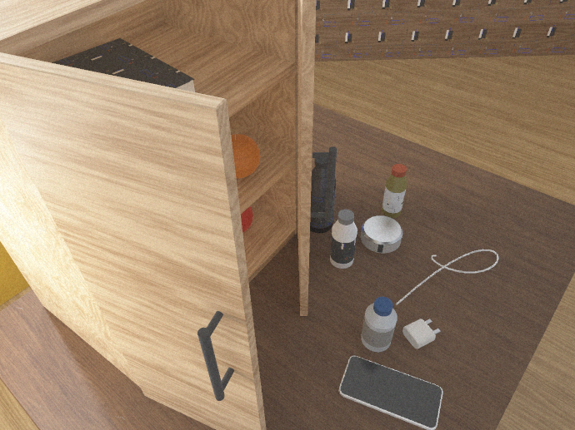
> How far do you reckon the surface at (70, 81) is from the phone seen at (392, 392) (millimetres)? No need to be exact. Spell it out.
six hundred sixty-two millimetres
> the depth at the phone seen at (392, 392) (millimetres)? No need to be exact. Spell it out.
seven hundred fifty-five millimetres
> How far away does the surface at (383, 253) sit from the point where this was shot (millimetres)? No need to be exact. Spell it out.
nine hundred seventy-one millimetres
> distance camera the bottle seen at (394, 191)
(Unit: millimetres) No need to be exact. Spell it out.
nine hundred ninety-eight millimetres
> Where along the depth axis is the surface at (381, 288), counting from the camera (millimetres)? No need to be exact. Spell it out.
nine hundred fourteen millimetres
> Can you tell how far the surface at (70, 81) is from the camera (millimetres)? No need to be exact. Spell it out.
three hundred nineteen millimetres
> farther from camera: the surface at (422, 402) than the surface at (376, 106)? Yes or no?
no
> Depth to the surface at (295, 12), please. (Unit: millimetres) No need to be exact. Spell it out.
six hundred eighty-six millimetres
